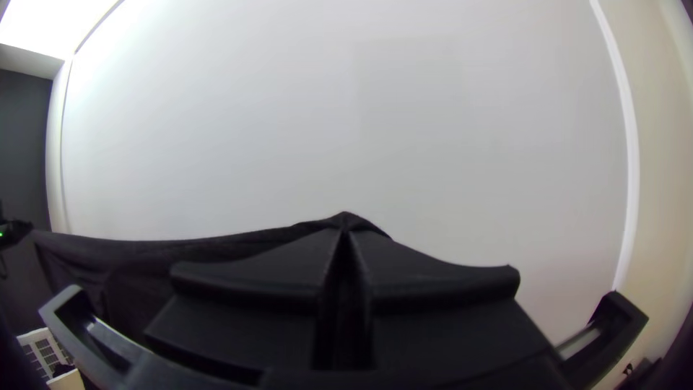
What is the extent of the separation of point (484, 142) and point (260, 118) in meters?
0.328

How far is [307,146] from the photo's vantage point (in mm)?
344

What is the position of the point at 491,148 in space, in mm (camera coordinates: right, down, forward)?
(207, -25, 313)

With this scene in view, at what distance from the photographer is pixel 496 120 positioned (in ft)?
1.012

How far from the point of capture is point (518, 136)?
1.002 ft

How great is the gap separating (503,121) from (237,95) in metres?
0.407

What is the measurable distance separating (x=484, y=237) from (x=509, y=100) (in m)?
0.209

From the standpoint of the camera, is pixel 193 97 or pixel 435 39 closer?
pixel 435 39

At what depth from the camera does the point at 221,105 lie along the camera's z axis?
35.8 cm

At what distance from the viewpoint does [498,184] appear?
1.035 ft

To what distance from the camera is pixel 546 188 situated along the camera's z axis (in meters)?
0.304

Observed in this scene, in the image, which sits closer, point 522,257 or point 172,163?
point 522,257

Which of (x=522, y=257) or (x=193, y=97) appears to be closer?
(x=522, y=257)

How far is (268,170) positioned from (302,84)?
0.136 m

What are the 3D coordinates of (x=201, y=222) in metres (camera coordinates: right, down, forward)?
(-0.258, 0.101, 0.378)

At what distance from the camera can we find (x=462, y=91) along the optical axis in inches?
12.24

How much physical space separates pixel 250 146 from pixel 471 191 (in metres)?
0.330

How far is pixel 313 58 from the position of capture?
1.099 feet

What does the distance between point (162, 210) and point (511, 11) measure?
2.438 feet

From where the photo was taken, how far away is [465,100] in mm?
312

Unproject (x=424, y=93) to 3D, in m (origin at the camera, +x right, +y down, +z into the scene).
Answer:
(0.106, -0.099, 0.318)
